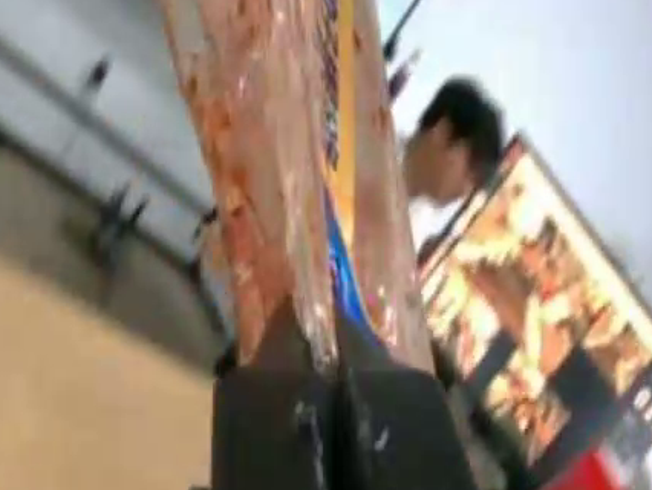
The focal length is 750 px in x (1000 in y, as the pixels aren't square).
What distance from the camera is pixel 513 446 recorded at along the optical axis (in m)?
1.599

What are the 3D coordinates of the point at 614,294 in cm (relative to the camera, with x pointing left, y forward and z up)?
(-60.6, 164.3, -8.4)

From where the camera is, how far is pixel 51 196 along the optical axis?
3.050 meters

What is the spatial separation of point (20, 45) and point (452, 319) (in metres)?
1.937

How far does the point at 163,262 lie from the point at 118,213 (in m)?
0.431

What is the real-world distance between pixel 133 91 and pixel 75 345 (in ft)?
8.021

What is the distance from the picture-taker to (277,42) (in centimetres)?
14.2

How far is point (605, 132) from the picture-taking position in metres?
4.010

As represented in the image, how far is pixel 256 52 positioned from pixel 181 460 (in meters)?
0.642

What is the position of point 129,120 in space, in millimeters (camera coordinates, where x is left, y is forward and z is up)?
(823, 3110, 389)

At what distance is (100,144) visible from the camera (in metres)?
3.065

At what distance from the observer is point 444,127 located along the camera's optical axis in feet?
7.209

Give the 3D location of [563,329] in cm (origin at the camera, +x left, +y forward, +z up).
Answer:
(-50.2, 163.6, -14.0)

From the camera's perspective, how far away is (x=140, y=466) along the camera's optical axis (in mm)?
674

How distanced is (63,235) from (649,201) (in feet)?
10.326

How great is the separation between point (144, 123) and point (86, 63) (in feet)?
1.075

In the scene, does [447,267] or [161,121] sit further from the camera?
[161,121]

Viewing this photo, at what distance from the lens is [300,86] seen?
0.473 feet

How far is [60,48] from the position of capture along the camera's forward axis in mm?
2836
